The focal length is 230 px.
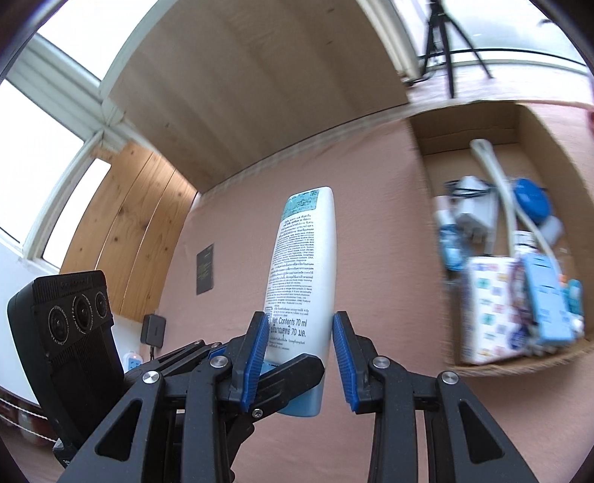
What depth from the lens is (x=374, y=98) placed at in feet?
1.096

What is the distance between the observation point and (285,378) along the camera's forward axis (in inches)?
3.47

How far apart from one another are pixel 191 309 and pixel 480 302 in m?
0.419

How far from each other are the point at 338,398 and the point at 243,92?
490 millimetres

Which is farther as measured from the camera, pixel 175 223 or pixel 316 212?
pixel 175 223

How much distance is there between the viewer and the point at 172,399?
5.9 centimetres

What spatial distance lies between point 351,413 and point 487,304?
0.500 feet

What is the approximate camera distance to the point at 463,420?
43mm

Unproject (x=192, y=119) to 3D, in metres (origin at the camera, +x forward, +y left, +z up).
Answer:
(0.417, 0.226, 0.269)

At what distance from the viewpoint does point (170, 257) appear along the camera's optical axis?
0.520m

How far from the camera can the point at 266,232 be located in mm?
353

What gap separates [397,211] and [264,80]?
324mm

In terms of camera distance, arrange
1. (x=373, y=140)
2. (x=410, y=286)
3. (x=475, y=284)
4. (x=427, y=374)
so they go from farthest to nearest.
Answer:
(x=373, y=140) → (x=410, y=286) → (x=427, y=374) → (x=475, y=284)

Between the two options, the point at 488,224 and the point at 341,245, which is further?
the point at 341,245

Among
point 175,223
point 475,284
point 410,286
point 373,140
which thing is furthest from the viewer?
point 175,223

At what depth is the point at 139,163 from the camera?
0.515m

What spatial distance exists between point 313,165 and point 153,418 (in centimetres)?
37.8

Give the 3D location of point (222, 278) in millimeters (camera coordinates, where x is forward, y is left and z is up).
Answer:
(364, 123, -60)

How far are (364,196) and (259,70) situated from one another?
11.61 inches

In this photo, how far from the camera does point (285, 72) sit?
325 mm

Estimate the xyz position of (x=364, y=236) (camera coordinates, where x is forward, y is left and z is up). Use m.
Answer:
(0.254, -0.076, 0.006)

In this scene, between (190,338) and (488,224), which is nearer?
(488,224)

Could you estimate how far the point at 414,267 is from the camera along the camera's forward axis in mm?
205
